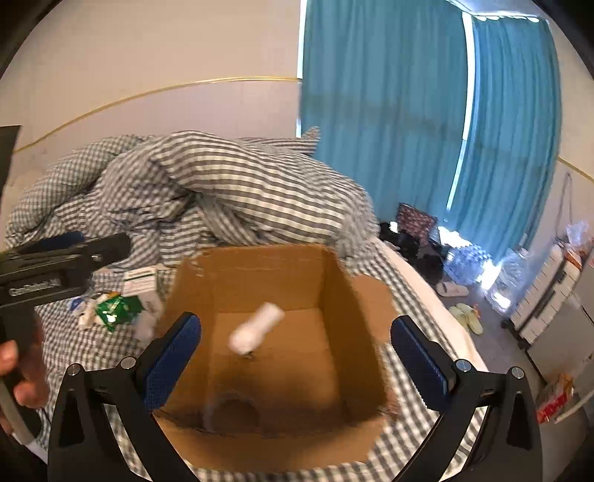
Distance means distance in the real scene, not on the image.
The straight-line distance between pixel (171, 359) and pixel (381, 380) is 19.2 cm.
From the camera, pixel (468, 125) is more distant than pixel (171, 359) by 135.3 cm.
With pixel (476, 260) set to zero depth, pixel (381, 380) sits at -111.1 cm.
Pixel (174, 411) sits 19.7 cm from the camera.
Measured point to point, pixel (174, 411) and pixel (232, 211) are 33.5 cm apart.
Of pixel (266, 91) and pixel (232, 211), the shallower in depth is pixel (232, 211).
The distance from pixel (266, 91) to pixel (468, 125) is 179.2 cm.
